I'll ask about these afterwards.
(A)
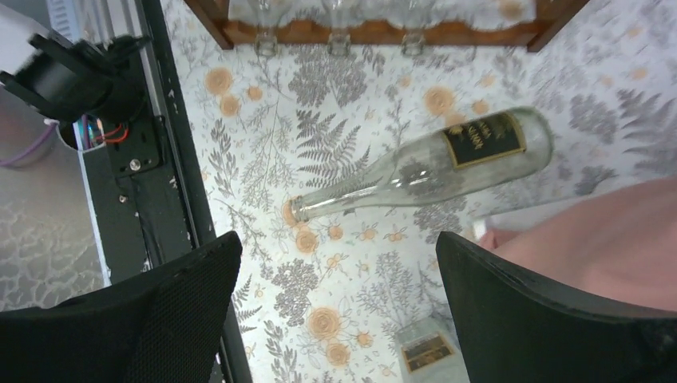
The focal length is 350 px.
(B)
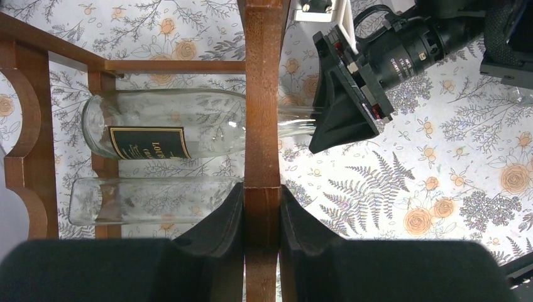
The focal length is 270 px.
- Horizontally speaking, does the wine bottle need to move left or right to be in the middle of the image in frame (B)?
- right
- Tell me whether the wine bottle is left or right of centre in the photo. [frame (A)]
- right
